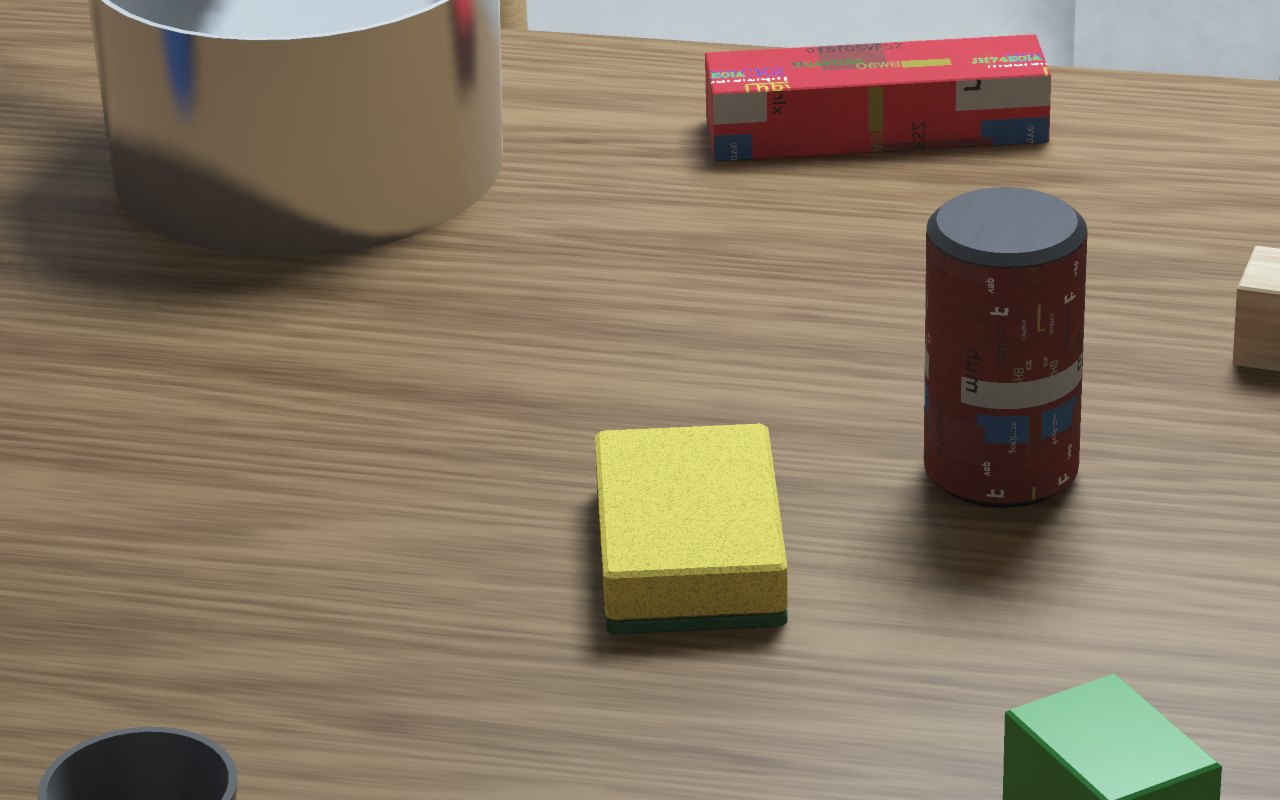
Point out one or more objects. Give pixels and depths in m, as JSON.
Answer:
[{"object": "sponge", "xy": [690, 529], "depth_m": 1.551}]

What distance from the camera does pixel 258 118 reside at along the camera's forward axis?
1.784m

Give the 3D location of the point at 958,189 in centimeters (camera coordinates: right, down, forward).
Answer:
(15.5, -10.2, 186.4)

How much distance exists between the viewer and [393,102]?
5.893ft

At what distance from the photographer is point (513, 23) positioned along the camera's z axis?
2.664 metres

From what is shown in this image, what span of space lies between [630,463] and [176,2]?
469 millimetres

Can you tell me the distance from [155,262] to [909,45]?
39.4cm

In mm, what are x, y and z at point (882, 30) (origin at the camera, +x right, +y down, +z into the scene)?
(218, -332, 3438)

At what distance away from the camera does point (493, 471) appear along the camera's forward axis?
5.415ft

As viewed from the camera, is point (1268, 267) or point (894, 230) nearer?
point (1268, 267)

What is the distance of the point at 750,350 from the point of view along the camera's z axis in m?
1.734

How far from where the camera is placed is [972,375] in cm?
158.1

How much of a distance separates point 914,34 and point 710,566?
1954 mm

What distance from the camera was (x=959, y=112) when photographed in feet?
6.204

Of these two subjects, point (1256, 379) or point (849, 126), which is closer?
point (1256, 379)

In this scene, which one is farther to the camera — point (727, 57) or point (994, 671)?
point (727, 57)

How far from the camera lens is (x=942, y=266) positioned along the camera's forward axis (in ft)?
5.141

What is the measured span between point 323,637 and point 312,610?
0.021 meters
